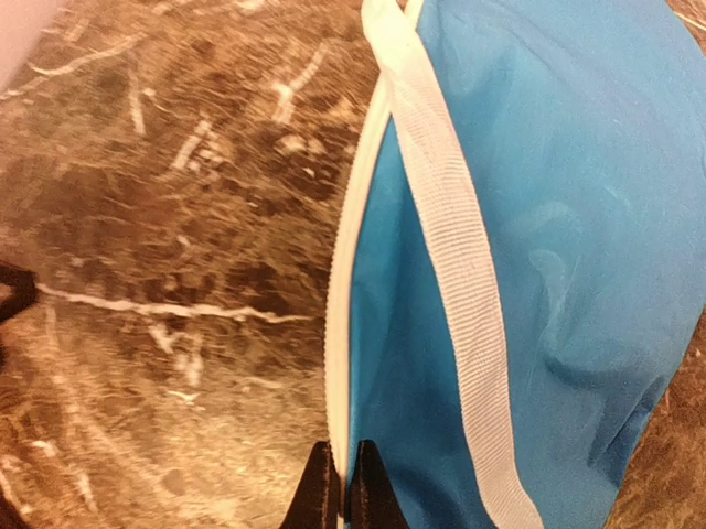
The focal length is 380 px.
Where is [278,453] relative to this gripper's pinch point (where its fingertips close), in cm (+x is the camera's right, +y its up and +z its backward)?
(-3.1, -3.8, -7.0)

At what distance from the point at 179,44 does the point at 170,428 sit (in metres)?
0.285

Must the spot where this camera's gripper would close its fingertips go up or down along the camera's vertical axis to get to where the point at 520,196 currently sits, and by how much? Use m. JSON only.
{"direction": "up", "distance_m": 0.082}

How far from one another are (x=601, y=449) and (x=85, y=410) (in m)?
0.283

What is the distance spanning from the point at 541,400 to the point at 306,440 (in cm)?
10.6

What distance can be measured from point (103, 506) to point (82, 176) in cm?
23.4

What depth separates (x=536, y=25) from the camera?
18.1 centimetres

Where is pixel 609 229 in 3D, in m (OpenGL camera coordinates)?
(0.125, 0.017, -0.146)

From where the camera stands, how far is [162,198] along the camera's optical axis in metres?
0.214

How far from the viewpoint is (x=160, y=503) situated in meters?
0.166

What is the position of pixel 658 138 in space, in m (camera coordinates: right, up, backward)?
(0.186, 0.075, -0.160)

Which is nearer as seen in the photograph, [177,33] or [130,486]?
[130,486]

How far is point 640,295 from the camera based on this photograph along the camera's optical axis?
13.7cm

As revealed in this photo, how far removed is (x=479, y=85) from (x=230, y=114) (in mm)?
151

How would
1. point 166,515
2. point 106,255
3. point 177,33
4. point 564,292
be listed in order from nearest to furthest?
point 564,292 → point 166,515 → point 106,255 → point 177,33

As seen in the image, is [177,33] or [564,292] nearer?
[564,292]

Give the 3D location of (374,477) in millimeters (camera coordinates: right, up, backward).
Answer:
(7, -47, -74)

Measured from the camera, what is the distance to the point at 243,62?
0.767ft

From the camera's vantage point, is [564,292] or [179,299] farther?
[179,299]

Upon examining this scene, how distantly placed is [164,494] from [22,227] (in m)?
0.249

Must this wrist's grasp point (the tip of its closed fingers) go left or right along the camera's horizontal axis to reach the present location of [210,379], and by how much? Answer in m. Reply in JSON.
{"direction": "left", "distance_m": 0.068}

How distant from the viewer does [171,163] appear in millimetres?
221

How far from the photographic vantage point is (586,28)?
0.593ft

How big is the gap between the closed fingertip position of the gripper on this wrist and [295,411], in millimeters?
80

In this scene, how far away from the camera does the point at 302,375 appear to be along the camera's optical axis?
0.172m

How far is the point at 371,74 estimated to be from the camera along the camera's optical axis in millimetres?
210

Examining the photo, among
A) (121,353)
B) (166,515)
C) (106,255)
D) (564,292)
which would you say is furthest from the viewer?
(106,255)
